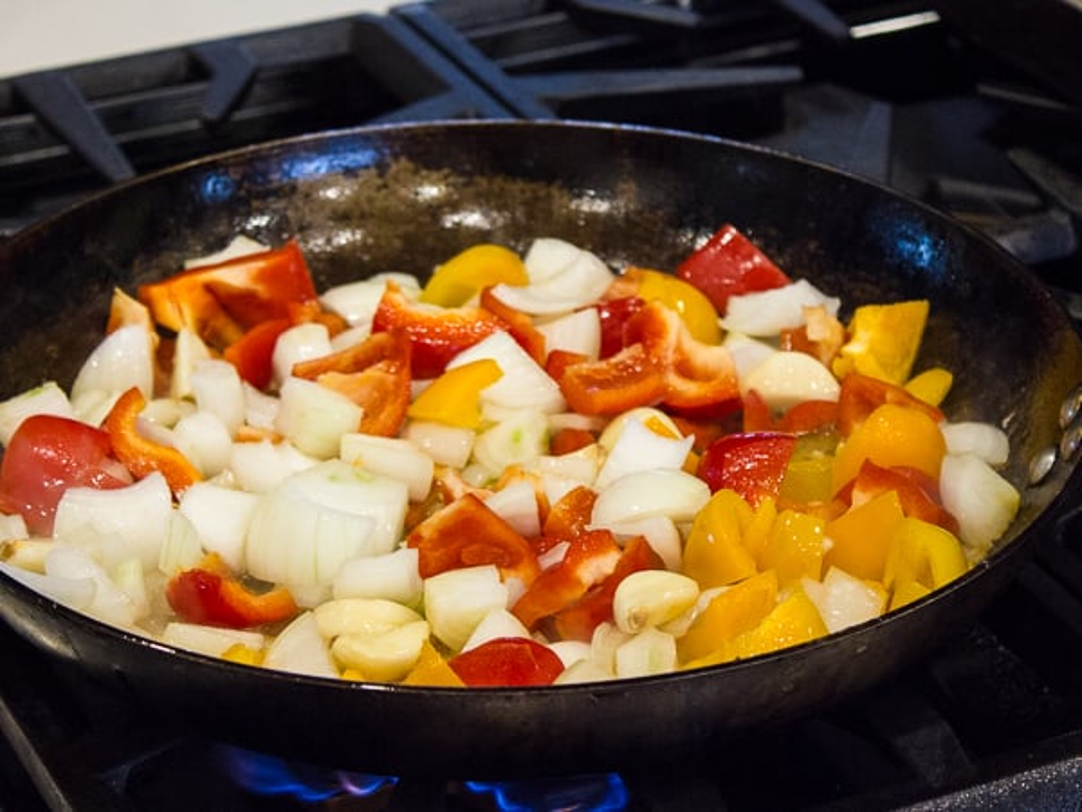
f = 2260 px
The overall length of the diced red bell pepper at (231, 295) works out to 4.7 cm.
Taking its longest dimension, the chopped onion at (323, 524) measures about 4.3 cm.
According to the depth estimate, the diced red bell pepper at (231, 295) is 65.8 cm from the camera.
